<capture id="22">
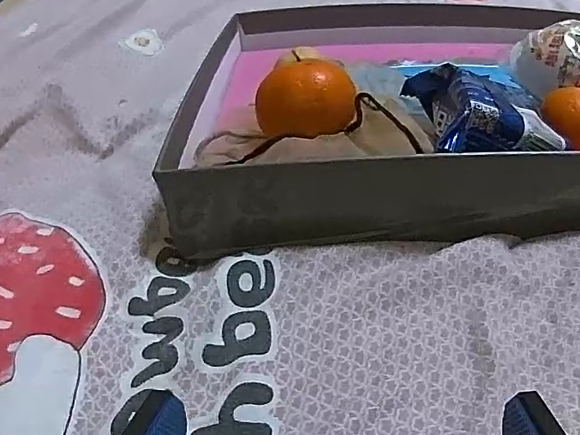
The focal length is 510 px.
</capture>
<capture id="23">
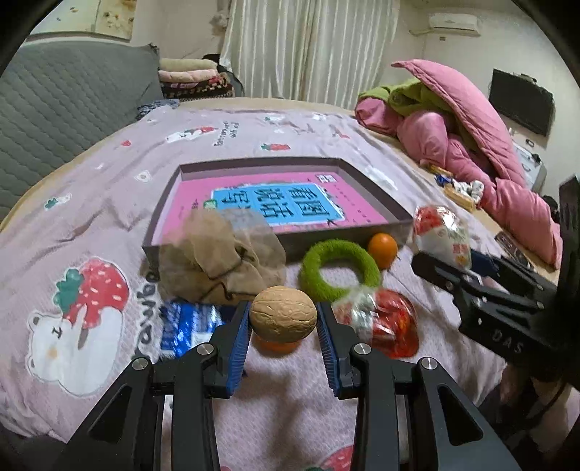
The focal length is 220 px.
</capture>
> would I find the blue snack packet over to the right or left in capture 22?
right
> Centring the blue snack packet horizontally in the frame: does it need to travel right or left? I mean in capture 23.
right
